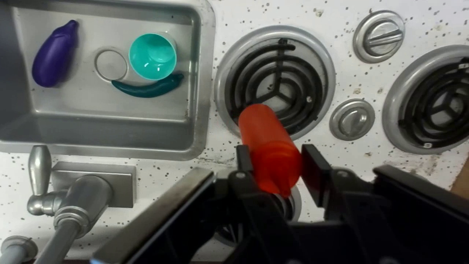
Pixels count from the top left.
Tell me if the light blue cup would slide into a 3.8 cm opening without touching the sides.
No

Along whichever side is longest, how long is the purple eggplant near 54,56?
8.8 cm

